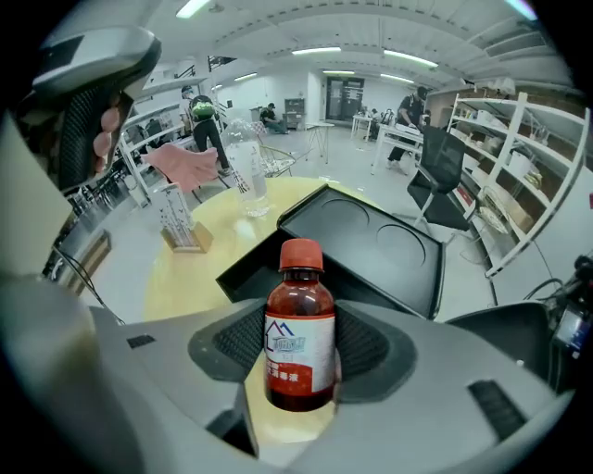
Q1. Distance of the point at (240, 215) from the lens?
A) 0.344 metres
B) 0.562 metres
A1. A

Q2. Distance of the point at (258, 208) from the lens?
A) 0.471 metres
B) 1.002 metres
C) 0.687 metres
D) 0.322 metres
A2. D

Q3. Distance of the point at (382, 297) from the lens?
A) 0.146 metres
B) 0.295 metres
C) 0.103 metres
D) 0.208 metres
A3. A

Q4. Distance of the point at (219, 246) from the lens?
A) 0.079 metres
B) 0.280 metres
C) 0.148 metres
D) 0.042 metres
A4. B

